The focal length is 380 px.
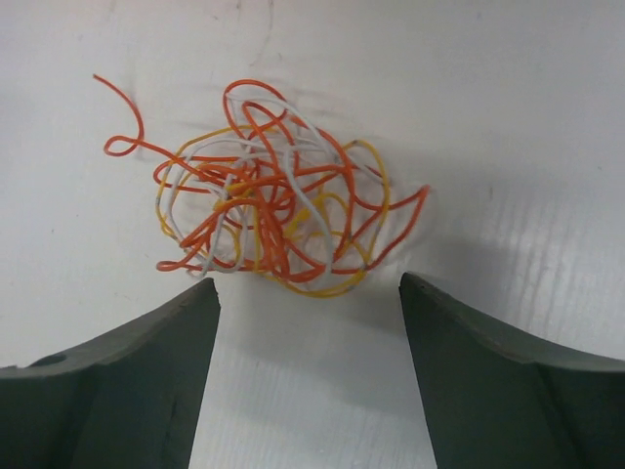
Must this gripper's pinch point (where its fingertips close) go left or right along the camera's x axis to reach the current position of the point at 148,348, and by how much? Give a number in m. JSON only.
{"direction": "left", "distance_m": 0.036}

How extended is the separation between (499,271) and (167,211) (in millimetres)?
153

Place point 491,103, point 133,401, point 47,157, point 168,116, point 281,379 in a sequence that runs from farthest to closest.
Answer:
point 47,157
point 168,116
point 281,379
point 491,103
point 133,401

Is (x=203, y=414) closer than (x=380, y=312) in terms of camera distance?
No

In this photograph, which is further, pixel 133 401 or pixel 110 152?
pixel 110 152

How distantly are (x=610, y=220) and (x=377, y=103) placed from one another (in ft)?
0.323

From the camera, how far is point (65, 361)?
0.237 ft

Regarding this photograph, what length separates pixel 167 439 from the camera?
96mm

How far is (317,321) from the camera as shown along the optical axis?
16.7cm

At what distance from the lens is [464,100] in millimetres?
152

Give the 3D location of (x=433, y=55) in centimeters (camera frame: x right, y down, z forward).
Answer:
(4.9, -7.5, 15.5)

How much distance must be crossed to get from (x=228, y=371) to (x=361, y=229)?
92 millimetres

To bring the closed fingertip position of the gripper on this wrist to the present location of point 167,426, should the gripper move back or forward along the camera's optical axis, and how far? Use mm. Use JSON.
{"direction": "back", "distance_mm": 54}

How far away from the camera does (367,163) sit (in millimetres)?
162

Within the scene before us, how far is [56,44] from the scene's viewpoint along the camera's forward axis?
215 millimetres

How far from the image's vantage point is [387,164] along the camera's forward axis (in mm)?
160

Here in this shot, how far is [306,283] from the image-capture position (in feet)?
0.554

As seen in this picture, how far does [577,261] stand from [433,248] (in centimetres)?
5.1

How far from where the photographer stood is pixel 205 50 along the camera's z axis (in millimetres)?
186

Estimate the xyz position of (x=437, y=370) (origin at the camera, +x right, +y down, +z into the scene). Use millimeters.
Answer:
(36, 38, 110)

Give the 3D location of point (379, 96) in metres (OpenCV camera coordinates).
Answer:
(0.028, -0.060, 0.161)

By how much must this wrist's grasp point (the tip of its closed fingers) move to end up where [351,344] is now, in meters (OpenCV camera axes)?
(0.017, 0.028, 0.013)

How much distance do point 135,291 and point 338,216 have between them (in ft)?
0.371

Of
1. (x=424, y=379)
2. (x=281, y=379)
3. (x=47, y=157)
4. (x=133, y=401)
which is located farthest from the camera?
(x=47, y=157)

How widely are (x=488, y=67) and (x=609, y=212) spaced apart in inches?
2.78

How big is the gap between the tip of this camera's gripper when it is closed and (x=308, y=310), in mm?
24
